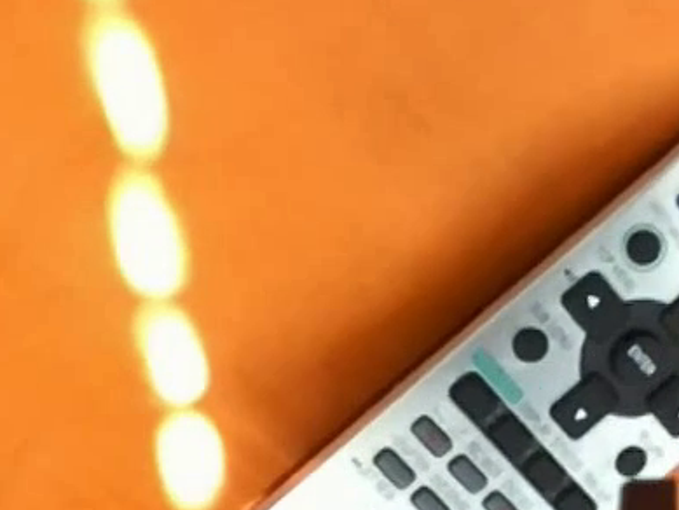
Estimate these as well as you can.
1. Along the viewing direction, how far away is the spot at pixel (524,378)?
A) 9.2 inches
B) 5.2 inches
A) 9.2 inches
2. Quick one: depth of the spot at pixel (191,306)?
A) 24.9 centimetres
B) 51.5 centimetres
A) 24.9 centimetres
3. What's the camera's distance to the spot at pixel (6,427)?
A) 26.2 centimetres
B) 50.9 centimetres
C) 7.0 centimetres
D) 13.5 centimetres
A) 26.2 centimetres
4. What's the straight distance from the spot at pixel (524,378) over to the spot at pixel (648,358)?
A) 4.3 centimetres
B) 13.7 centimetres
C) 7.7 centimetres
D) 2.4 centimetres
D) 2.4 centimetres
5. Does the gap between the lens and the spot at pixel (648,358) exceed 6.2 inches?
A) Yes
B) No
A) Yes
